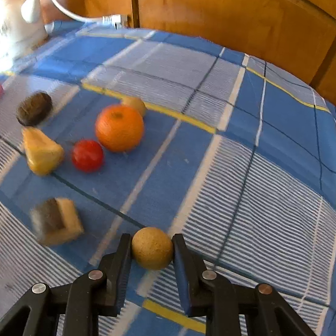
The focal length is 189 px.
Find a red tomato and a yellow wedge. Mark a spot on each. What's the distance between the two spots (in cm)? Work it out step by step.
Red tomato: at (87, 156), depth ≈ 13.6 cm
Yellow wedge: at (42, 153), depth ≈ 12.4 cm
Difference across the image ≈ 3.4 cm
Depth difference = 13.6 − 12.4 = 1.2 cm
Distance = √(difference across the image² + depth difference²) = √(3.4² + 1.2²) = 3.6 cm
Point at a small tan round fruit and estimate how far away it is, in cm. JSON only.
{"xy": [153, 252], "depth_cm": 10.3}
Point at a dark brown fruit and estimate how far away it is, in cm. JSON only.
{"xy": [34, 108], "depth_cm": 15.7}
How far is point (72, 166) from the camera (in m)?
0.15
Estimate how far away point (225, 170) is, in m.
0.15
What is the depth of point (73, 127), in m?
0.17
